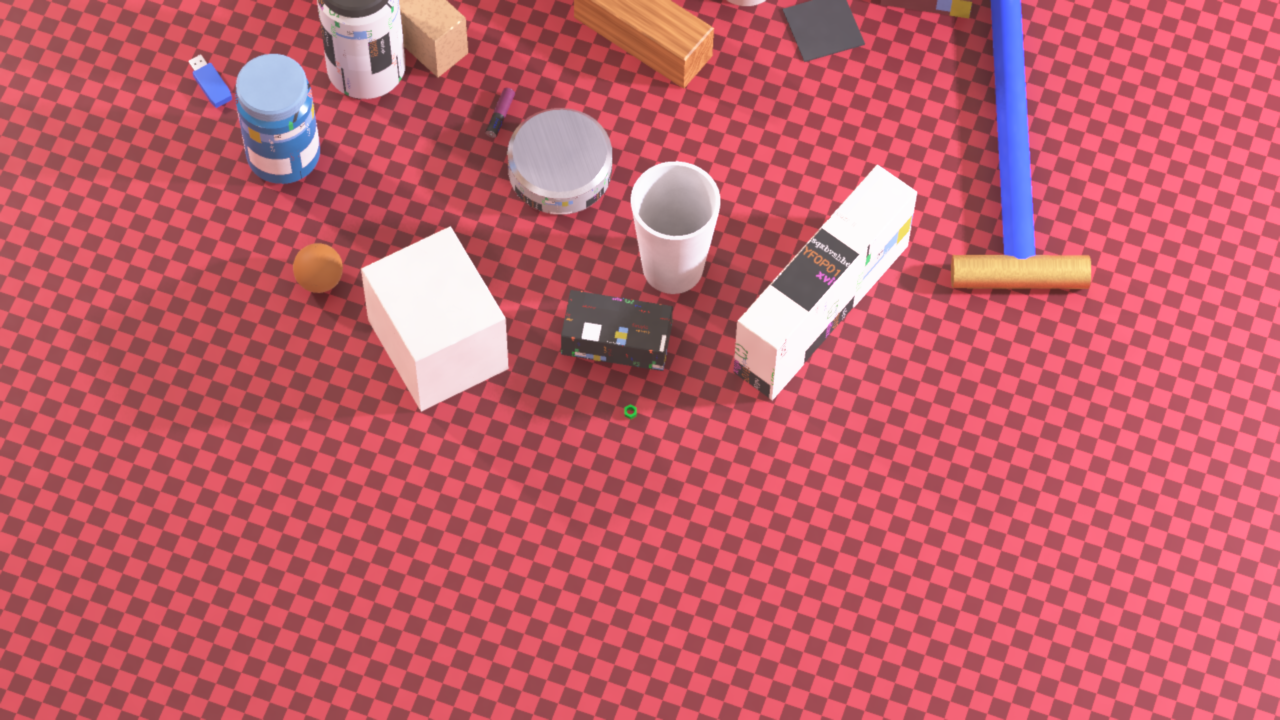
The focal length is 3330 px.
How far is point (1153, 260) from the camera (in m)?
2.710
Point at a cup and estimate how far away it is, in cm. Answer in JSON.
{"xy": [674, 224], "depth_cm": 268.8}
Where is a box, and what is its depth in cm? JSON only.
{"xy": [616, 330], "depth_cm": 263.9}
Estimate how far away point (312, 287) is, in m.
2.666
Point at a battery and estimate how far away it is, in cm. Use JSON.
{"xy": [500, 112], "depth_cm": 275.4}
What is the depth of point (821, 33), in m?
2.800
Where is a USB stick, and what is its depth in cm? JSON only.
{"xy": [210, 81], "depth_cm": 276.7}
